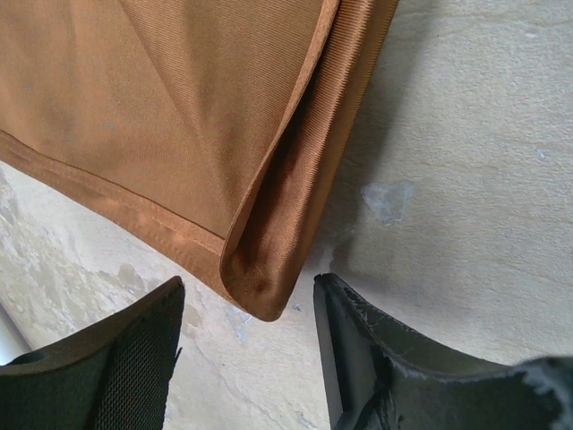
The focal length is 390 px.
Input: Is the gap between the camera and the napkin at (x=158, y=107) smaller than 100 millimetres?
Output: no
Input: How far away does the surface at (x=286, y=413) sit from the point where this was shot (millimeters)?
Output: 204
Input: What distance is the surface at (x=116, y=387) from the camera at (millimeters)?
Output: 81
